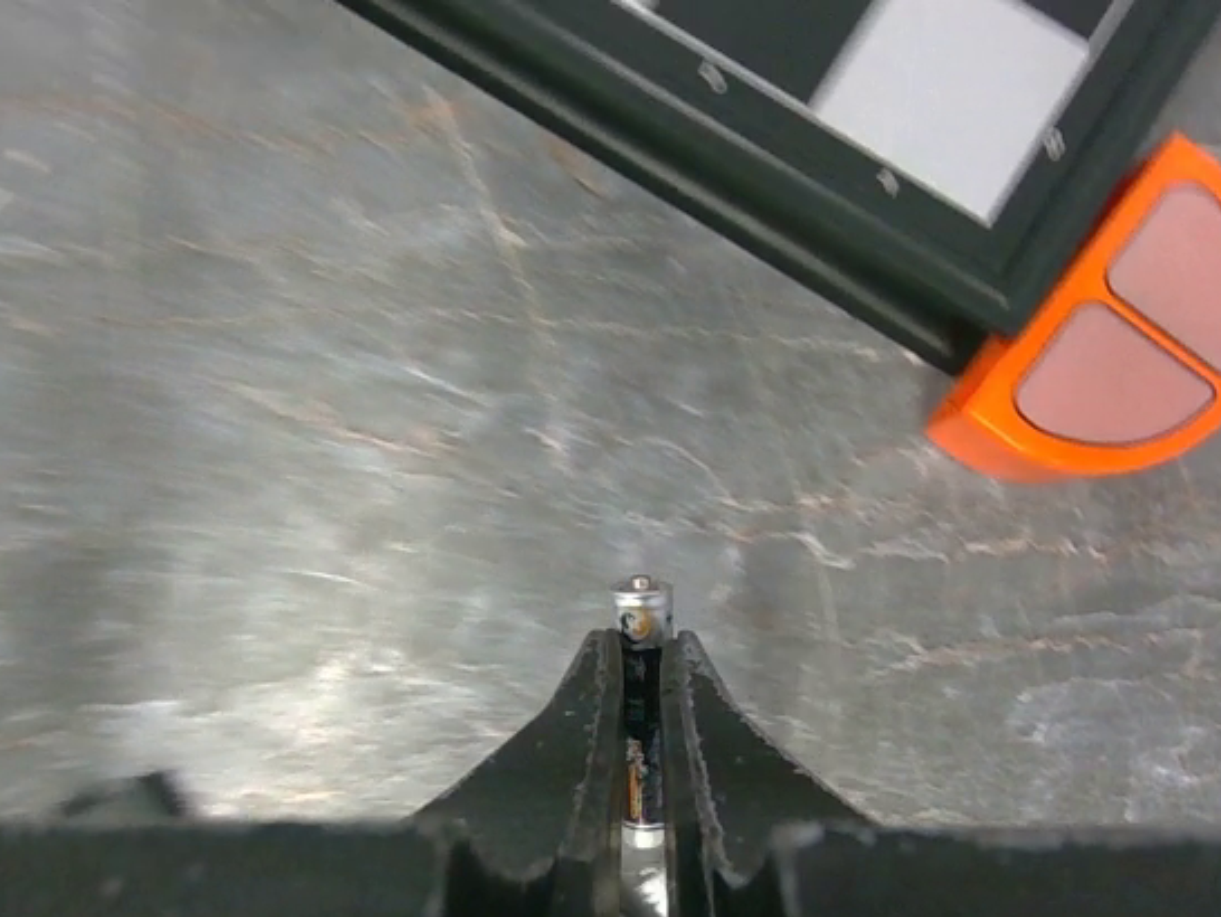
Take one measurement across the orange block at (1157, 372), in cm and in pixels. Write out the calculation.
Real span ~ 3.9 cm
Edges: (1055, 284), (1219, 426)
Span in the image = sqrt((1219 - 1055)**2 + (426 - 284)**2) = 217 px
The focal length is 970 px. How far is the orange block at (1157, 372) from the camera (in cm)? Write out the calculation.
Depth = focal length * real span / span in the image = 970 * 3.9 / 217 = 17.4 cm
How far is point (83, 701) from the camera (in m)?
0.207
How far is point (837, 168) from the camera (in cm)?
16.7
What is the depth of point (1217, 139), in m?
0.203
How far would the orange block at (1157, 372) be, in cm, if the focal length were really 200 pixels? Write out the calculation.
Depth = focal length * real span / span in the image = 200 * 3.9 / 217 = 3.6 cm
